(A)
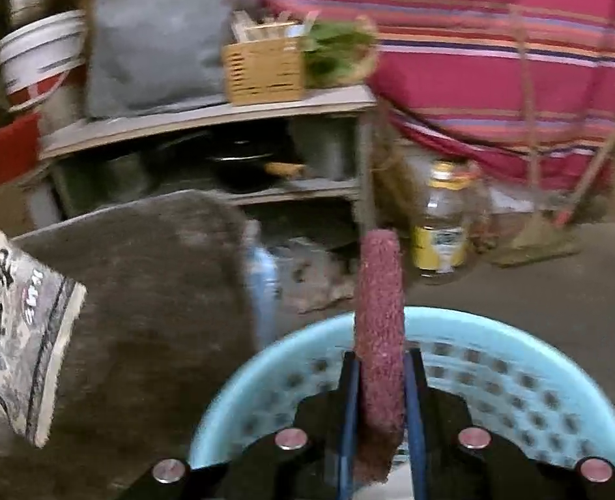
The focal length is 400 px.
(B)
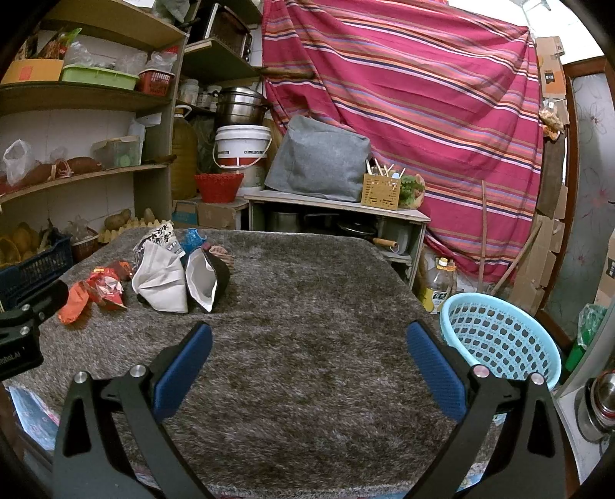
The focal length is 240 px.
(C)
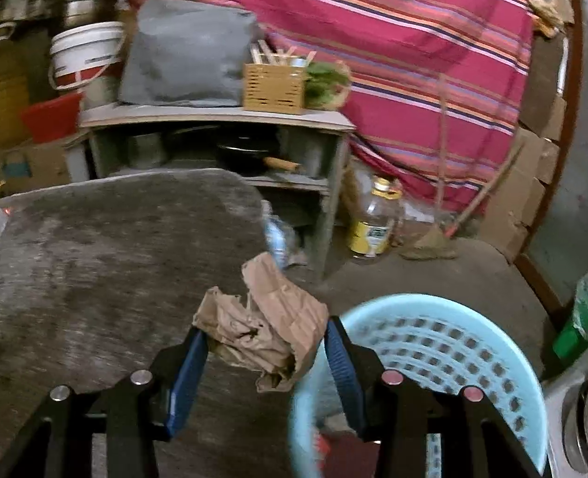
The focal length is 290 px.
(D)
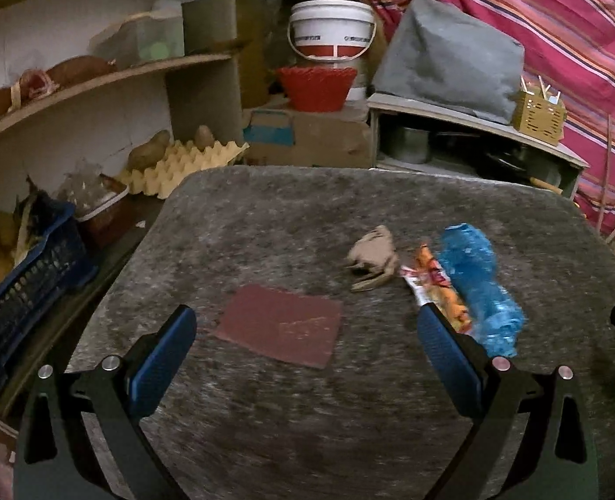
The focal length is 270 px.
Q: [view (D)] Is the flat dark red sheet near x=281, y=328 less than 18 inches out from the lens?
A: yes
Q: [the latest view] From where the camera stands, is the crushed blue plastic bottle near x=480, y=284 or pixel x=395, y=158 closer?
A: crushed blue plastic bottle near x=480, y=284
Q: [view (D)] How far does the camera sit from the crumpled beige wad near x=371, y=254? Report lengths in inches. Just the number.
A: 8
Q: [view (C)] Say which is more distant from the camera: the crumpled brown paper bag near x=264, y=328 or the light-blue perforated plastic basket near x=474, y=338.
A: light-blue perforated plastic basket
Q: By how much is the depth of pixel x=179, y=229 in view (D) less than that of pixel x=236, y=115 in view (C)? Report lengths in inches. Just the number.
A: 15
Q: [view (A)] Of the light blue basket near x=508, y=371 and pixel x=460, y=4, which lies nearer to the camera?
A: light blue basket near x=508, y=371
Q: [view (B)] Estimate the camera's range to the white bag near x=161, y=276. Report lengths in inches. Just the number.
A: 11
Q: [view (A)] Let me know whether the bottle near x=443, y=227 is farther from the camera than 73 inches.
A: no
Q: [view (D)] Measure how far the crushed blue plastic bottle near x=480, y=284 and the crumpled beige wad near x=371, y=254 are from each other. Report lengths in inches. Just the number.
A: 4
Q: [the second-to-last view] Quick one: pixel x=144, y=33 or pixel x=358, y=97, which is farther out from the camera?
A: pixel x=358, y=97
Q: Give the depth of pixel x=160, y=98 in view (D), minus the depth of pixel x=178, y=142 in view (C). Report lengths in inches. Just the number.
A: -10
